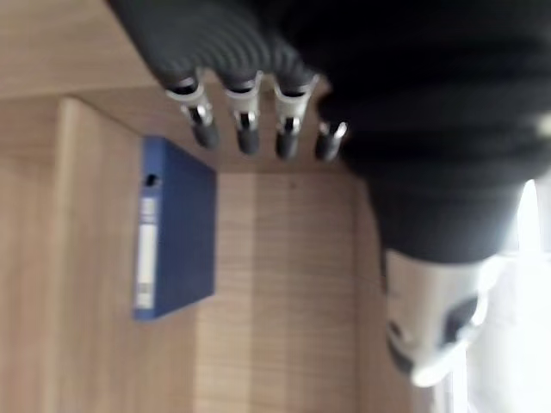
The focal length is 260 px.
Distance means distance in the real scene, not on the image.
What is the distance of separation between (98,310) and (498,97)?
1.344 ft

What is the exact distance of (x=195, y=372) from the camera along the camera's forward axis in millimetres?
563

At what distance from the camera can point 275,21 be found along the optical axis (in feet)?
0.220

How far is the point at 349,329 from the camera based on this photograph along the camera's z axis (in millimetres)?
525

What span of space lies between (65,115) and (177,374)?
47.1 centimetres

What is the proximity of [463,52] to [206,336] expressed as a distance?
65.0 centimetres

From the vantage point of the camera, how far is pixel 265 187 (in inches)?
23.09

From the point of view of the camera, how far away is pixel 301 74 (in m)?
0.087

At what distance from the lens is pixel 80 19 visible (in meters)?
0.198

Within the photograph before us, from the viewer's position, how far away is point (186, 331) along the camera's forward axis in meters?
0.531

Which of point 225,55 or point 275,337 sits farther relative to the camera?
point 275,337

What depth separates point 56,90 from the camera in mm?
282

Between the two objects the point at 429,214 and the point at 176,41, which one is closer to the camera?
the point at 429,214

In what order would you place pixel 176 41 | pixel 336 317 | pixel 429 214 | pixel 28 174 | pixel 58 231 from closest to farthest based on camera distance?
pixel 429 214
pixel 176 41
pixel 58 231
pixel 336 317
pixel 28 174

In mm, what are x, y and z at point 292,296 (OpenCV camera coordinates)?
(21, 179, 554)

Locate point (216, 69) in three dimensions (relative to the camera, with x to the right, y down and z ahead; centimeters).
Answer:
(-2.4, -5.2, 9.5)

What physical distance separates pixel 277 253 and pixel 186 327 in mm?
238

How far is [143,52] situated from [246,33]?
4.2cm

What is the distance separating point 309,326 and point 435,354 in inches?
20.38

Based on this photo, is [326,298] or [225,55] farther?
[326,298]

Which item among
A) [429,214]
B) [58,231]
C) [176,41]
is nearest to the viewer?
[429,214]

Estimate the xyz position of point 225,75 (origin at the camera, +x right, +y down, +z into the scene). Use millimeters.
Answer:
(-22, -53, 101)

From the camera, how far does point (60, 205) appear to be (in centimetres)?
28.2
